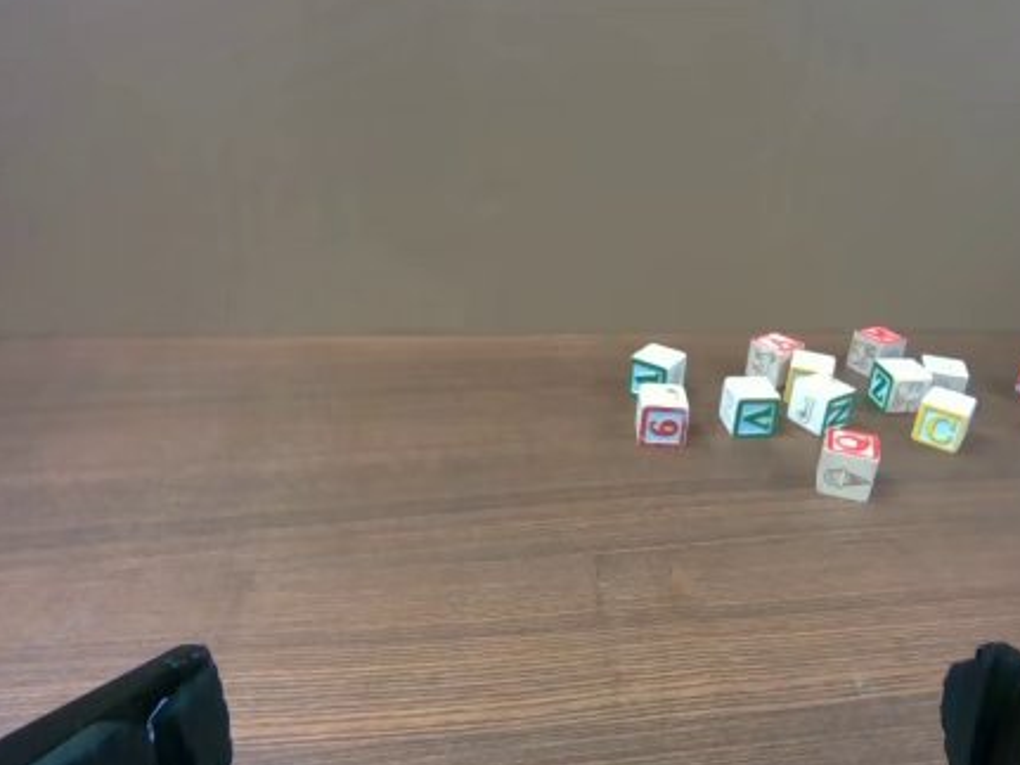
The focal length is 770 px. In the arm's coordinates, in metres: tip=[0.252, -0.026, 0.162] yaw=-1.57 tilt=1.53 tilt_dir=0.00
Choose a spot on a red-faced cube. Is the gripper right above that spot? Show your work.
Red-faced cube: pixel (661, 420)
Going straight down, the gripper lands: below the image
Error right in the image ≈ 0.049 m
Error up in the image ≈ 0.355 m
Image right, in the arm's axes = (cos(yaw), sin(yaw)) = (cos(-1.57), sin(-1.57)) = (0.001, -1.000)
Image up, in the arm's axes = (-sin(yaw), cos(yaw)) = (1.000, 0.001)
Move = error right · image right + error up · image up = 0.049 · (0.001, -1.000) + 0.355 · (1.000, 0.001) = (0.355, -0.049) m
New position = tip + move = (0.252, -0.026) + (0.355, -0.049) = (0.607, -0.075) m
Length of the move = √(0.355² + (-0.049)²) = 0.358 m
Lined up (within 0.02 m)? 0.358 ≥ 0.02, so no
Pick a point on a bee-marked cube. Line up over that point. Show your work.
Bee-marked cube: pixel (850, 448)
Going straight down, the gripper lands: below the image
Error right in the image ≈ 0.154 m
Error up in the image ≈ 0.311 m
Image right, in the arm's axes = (cos(yaw), sin(yaw)) = (cos(-1.57), sin(-1.57)) = (0.001, -1.000)
Image up, in the arm's axes = (-sin(yaw), cos(yaw)) = (1.000, 0.001)
Move = error right · image right + error up · image up = 0.154 · (0.001, -1.000) + 0.311 · (1.000, 0.001) = (0.311, -0.154) m
New position = tip + move = (0.252, -0.026) + (0.311, -0.154) = (0.563, -0.180) m
Length of the move = √(0.311² + (-0.154)²) = 0.347 m
Lined up already (within 0.02 m)? 0.347 ≥ 0.02, so no
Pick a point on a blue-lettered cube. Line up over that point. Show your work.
Blue-lettered cube: pixel (820, 408)
Going straight down, the gripper lands: below the image
Error right in the image ≈ 0.156 m
Error up in the image ≈ 0.383 m
Image right, in the arm's axes = (cos(yaw), sin(yaw)) = (cos(-1.57), sin(-1.57)) = (0.001, -1.000)
Image up, in the arm's axes = (-sin(yaw), cos(yaw)) = (1.000, 0.001)
Move = error right · image right + error up · image up = 0.156 · (0.001, -1.000) + 0.383 · (1.000, 0.001) = (0.383, -0.156) m
New position = tip + move = (0.252, -0.026) + (0.383, -0.156) = (0.635, -0.182) m
Length of the move = √(0.383² + (-0.156)²) = 0.414 m
Lined up already (within 0.02 m)? 0.414 ≥ 0.02, so no
